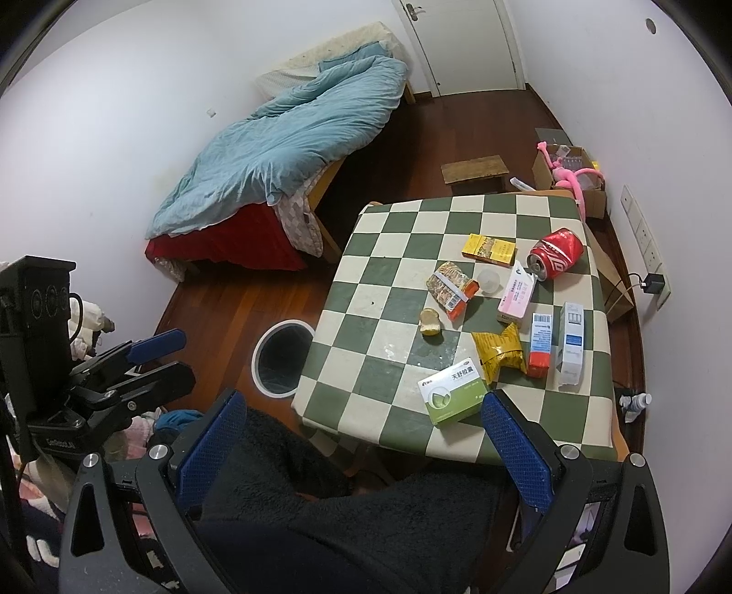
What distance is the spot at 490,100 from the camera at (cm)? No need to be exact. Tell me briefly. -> I'd say 174 cm.
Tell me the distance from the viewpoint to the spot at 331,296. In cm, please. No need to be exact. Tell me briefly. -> Its depth is about 63 cm.
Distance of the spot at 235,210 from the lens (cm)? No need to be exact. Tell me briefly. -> 107 cm.
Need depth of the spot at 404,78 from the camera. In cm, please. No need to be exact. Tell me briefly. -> Roughly 161 cm.
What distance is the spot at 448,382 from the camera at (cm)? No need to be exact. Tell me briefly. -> Depth: 37 cm.
